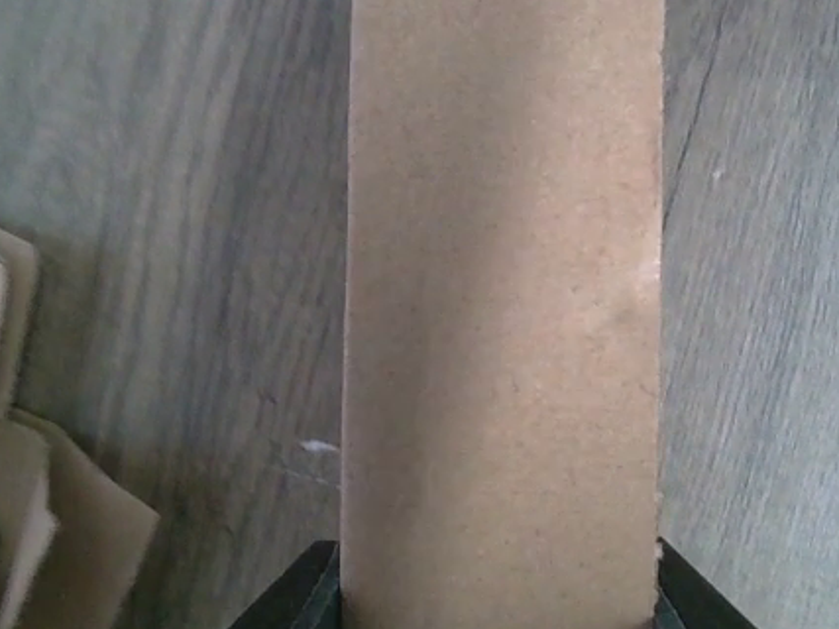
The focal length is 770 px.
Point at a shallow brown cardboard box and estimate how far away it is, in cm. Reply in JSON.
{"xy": [505, 252], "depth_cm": 7.8}
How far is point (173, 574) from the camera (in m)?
0.249
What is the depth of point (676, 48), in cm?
21.4
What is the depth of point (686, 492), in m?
0.216
